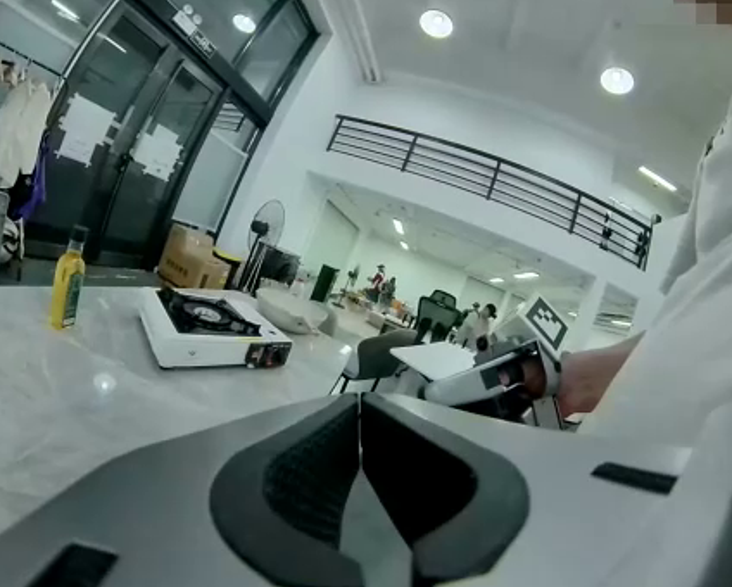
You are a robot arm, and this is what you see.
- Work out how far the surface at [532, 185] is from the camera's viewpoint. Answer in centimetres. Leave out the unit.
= 366.3
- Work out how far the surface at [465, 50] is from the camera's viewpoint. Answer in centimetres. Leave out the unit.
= 306.0
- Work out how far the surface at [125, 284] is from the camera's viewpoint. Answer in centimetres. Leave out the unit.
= 201.5
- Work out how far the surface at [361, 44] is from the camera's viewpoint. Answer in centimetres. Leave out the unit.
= 340.2
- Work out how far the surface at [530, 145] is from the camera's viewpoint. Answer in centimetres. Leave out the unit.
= 366.4
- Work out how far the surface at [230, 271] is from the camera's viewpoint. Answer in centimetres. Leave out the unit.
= 321.2
